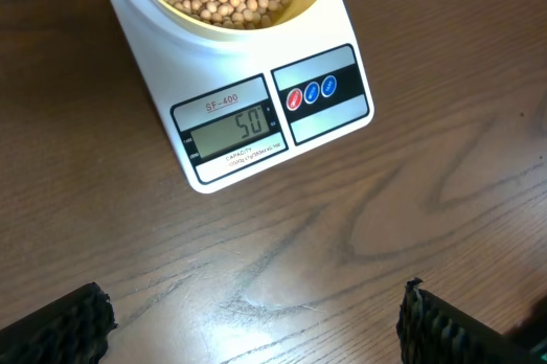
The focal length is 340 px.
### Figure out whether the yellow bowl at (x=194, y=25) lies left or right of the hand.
left

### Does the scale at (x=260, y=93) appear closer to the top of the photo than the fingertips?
yes

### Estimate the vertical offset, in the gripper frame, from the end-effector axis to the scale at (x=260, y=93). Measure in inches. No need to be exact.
1 in up

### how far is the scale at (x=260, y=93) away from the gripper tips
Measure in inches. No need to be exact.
roughly 7 in

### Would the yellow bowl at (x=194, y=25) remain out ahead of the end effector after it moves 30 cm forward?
no

